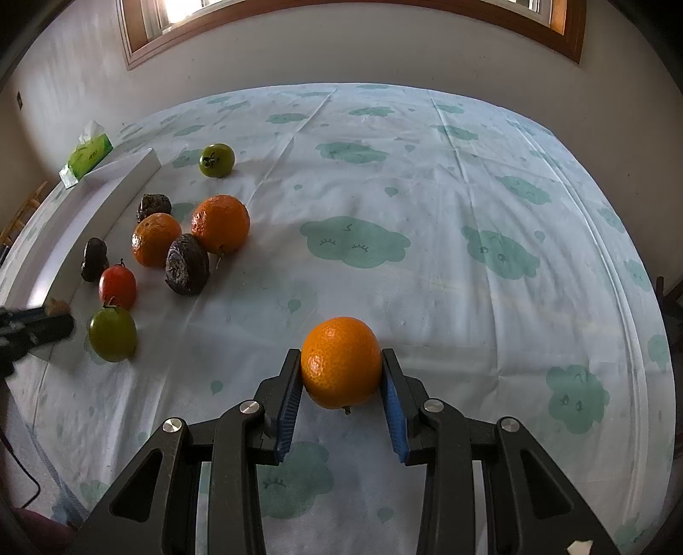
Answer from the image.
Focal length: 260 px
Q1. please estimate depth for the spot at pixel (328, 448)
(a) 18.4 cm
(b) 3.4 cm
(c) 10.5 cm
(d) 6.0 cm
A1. c

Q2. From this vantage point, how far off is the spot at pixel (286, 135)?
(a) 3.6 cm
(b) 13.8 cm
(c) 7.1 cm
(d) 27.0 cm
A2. d

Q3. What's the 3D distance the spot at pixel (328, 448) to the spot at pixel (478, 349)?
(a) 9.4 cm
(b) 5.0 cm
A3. a

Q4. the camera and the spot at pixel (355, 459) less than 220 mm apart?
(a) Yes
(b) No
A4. a

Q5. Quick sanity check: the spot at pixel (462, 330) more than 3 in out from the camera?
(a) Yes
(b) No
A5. a

